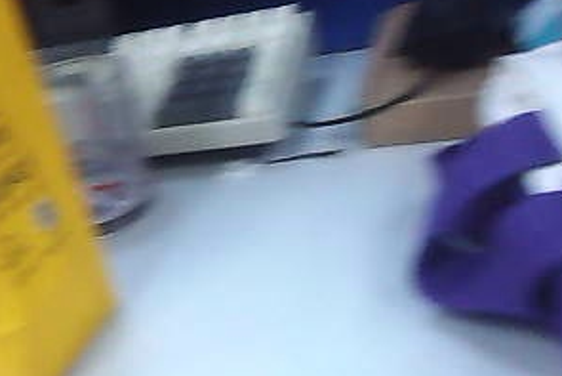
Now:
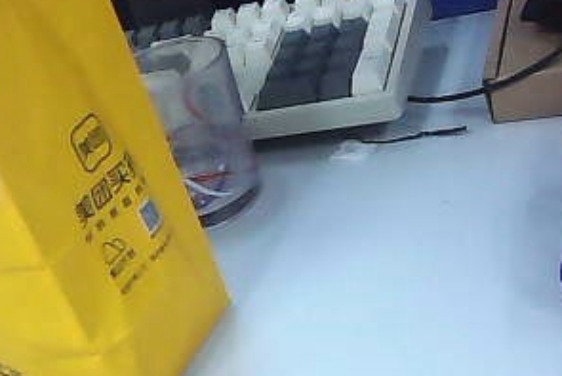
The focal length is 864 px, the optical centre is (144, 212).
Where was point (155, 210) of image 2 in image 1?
[50, 210]
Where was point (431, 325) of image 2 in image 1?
[301, 323]
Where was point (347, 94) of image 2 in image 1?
[236, 116]
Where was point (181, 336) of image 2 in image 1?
[73, 332]
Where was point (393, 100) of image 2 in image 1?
[277, 122]
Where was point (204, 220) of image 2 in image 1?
[98, 228]
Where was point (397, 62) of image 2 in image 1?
[282, 88]
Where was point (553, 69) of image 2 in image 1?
[420, 99]
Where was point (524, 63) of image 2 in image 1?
[395, 94]
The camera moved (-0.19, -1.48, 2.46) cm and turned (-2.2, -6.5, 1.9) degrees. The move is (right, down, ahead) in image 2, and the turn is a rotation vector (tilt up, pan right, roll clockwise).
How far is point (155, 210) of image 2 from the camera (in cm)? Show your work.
Same point in image 1: (50, 210)
Lens distortion: small
With the camera's turn undone = (50, 210) rotated by (2.2, 6.5, -1.9) degrees = (148, 178)
Parallax in y = 178 - 210 = -32 px
Pixels from centre = 178 - 212 = -34 px
Depth = (focal length * move down - pixels from centre * move ahead) / parallax = (864 * (-1.48) - (-34) * 2.46) / (-32) = (-1278.72 - (-83.64)) / (-32) = -1195.08 / (-32) = 37.3 cm
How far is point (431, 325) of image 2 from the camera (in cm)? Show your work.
Same point in image 1: (301, 323)
Lens distortion: small
With the camera's turn undone = (301, 323) rotated by (2.2, 6.5, -1.9) degrees = (407, 285)
Parallax in y = 285 - 325 = -40 px
Pixels from centre = 285 - 212 = 73 px
Depth = (focal length * move down - pixels from centre * move ahead) / parallax = (864 * (-1.48) - 73 * 2.46) / (-40) = (-1278.72 - 179.58) / (-40) = -1458.3 / (-40) = 36.5 cm
